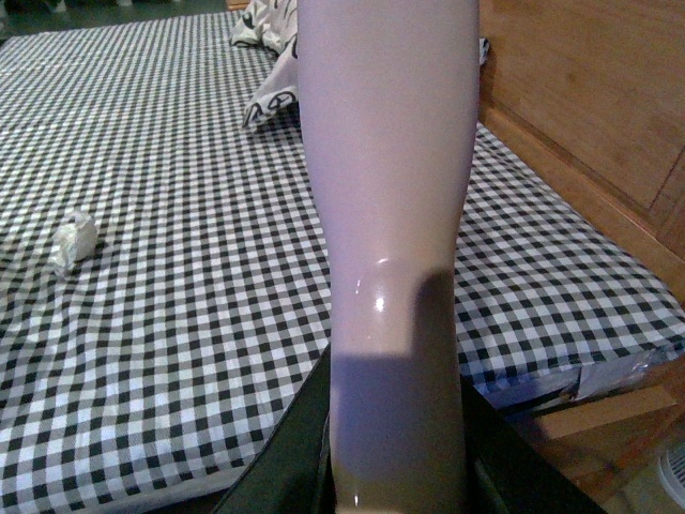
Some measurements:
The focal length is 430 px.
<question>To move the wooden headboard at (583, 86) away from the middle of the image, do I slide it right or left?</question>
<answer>right</answer>
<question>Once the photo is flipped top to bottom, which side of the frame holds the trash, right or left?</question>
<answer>left</answer>
